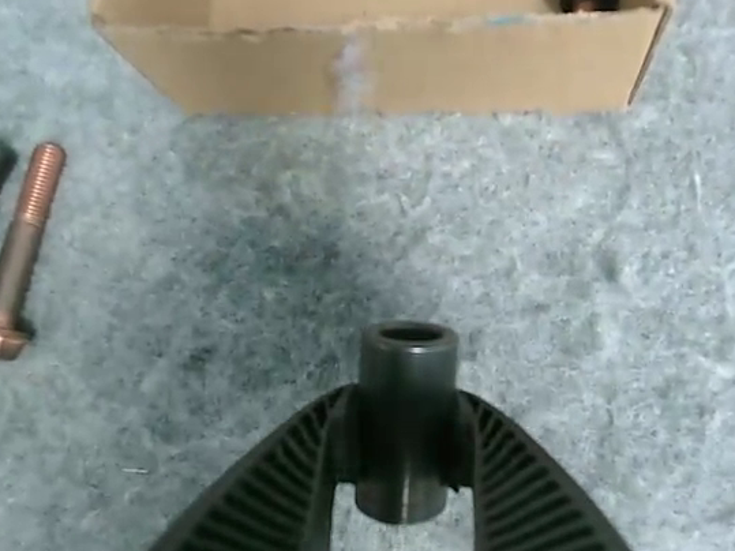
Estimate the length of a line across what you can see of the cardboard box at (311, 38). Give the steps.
Real span ≈ 14.7 cm
Edges: (105, 38), (657, 38)
Span in the image = 657 − 105 = 552 px
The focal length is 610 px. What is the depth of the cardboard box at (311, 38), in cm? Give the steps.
Depth = focal length × real span ÷ span in the image = 610 × 14.7 ÷ 552 = 16.2 cm
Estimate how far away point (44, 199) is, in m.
0.207
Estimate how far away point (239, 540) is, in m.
0.084
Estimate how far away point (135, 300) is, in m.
0.200
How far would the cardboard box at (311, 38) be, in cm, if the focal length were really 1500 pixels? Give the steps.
Depth = focal length × real span ÷ span in the image = 1500 × 14.7 ÷ 552 = 39.9 cm
